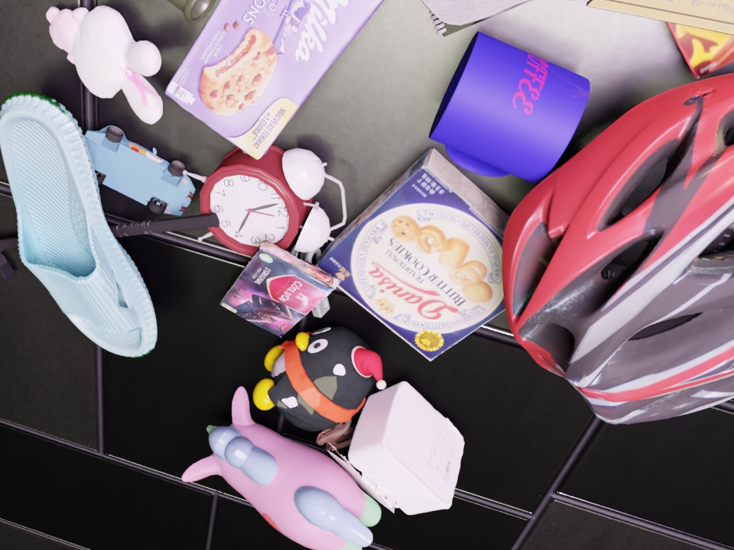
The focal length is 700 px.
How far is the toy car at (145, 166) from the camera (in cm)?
64.4
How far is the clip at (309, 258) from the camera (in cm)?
66.7
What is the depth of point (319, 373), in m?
0.639
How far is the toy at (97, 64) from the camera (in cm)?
57.7
